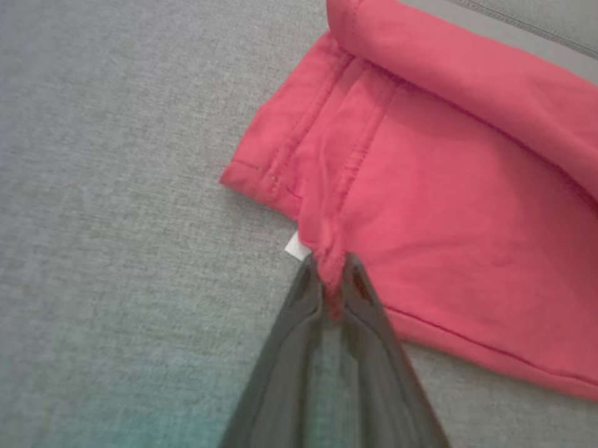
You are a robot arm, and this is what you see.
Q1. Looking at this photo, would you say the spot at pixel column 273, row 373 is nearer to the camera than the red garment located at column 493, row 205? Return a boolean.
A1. true

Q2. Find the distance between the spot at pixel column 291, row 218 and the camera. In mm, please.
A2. 109 mm

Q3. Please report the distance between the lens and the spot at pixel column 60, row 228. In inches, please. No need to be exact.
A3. 4 in

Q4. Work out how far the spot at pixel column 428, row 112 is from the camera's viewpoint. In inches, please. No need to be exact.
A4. 5 in

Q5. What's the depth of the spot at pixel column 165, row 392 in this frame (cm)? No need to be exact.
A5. 8 cm

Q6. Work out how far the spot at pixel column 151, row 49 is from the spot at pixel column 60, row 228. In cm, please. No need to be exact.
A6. 9 cm

